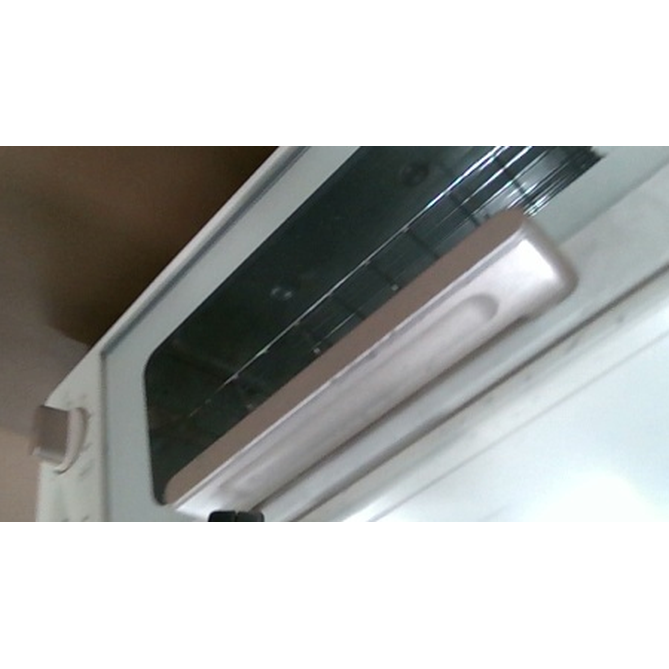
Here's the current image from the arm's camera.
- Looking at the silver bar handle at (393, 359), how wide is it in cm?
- Roughly 2.5 centimetres.
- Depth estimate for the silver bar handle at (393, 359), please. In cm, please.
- Approximately 15.0 centimetres.
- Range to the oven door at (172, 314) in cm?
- Roughly 29.7 centimetres from the viewpoint.
